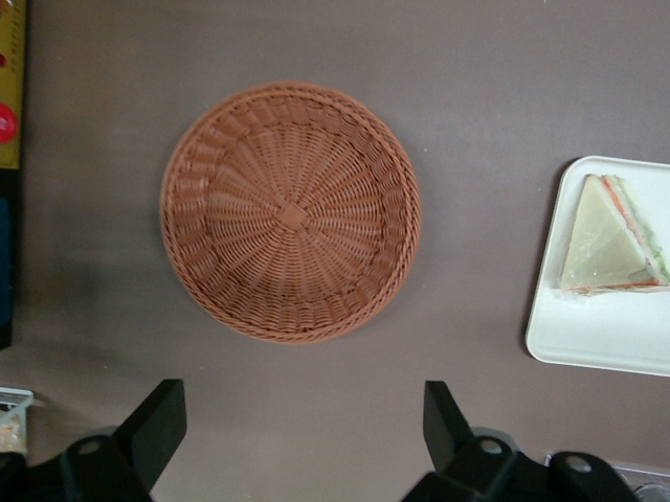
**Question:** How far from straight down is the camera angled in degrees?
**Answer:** 11°

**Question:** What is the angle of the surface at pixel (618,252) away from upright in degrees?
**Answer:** 18°

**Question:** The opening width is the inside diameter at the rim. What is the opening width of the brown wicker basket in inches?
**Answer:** 11 inches

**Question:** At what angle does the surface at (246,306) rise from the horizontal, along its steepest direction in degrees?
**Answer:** 54°

